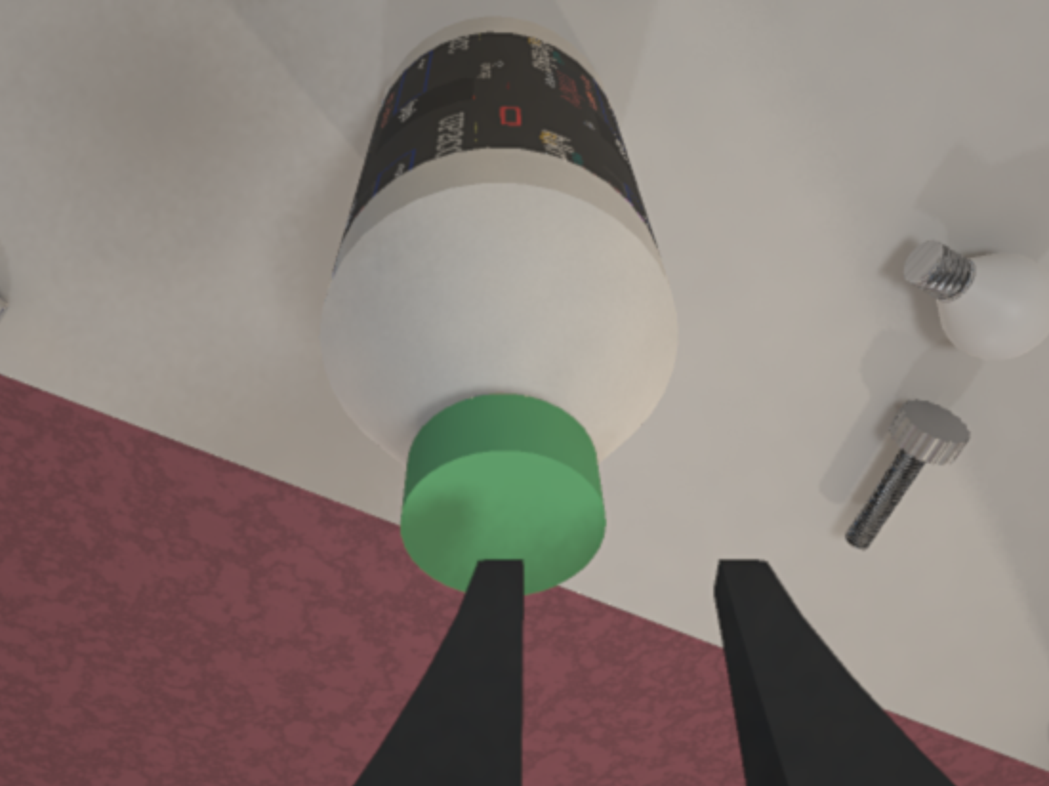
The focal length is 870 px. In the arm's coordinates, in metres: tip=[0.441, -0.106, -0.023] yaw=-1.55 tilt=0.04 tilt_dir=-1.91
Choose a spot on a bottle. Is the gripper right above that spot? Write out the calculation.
Bottle: pixel (498, 300)
Where the gripper would land: (584, 344)
Error right in the image ≈ -0.014 m
Error up in the image ≈ 0.006 m
Image right, in the arm's axes = (cos(yaw), sin(yaw)) = (cos(-1.55), sin(-1.55)) = (0.021, -1.000)
Image up, in the arm's axes = (-sin(yaw), cos(yaw)) = (1.000, 0.021)
Move = error right × image right + error up × image up = -0.014 × (0.021, -1.000) + 0.006 × (1.000, 0.021) = (0.006, 0.014) m
Target = tip + move = (0.441, -0.106) + (0.006, 0.014) = (0.447, -0.092) m
Length of the move = √(0.006² + 0.014²) = 0.015 m
Lined up (within 0.02 m)? 0.015 < 0.02, so yes
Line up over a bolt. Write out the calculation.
Bolt: pixel (920, 443)
Where the gripper would land: (584, 344)
Error right in the image ≈ 0.126 m
Error up in the image ≈ -0.112 m
Image right, in the arm's axes = (cos(yaw), sin(yaw)) = (cos(-1.55), sin(-1.55)) = (0.021, -1.000)
Image up, in the arm's axes = (-sin(yaw), cos(yaw)) = (1.000, 0.021)
Move = error right × image right + error up × image up = 0.126 × (0.021, -1.000) + (-0.112) × (1.000, 0.021) = (-0.109, -0.128) m
Target = tip + move = (0.441, -0.106) + (-0.109, -0.128) = (0.332, -0.234) m
Length of the move = √((-0.109)² + (-0.128)²) = 0.168 m
Lined up already (within 0.02 m)? 0.168 ≥ 0.02, so no
